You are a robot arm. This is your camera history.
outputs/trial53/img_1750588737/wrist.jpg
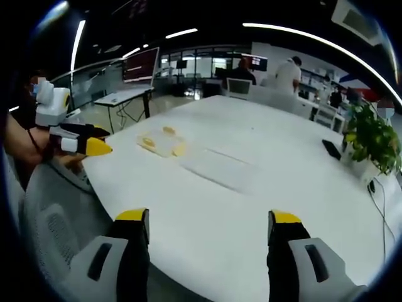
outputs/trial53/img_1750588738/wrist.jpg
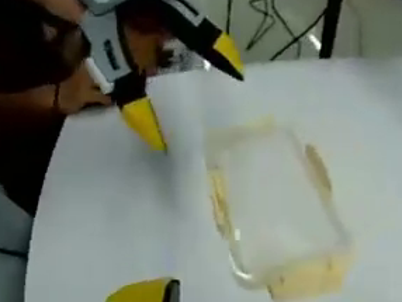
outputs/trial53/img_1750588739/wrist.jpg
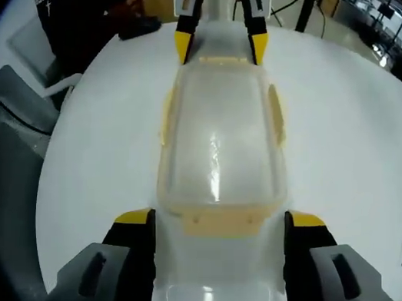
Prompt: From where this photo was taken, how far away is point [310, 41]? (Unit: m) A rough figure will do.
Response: 0.23 m

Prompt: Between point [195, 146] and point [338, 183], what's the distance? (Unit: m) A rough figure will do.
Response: 0.16 m

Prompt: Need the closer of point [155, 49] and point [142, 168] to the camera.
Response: point [142, 168]

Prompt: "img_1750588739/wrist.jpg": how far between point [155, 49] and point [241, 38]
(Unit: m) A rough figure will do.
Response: 0.15 m

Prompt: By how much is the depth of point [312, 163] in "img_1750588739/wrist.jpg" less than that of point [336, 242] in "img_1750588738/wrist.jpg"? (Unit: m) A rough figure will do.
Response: 0.10 m

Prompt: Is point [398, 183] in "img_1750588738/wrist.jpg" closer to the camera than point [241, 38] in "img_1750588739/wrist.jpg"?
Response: no

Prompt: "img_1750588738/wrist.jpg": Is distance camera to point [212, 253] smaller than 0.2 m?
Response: no

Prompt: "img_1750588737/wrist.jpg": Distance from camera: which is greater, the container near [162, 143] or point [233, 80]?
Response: point [233, 80]

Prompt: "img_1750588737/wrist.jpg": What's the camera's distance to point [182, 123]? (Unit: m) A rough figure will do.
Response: 0.59 m

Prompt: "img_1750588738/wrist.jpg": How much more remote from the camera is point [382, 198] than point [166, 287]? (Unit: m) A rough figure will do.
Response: 0.15 m

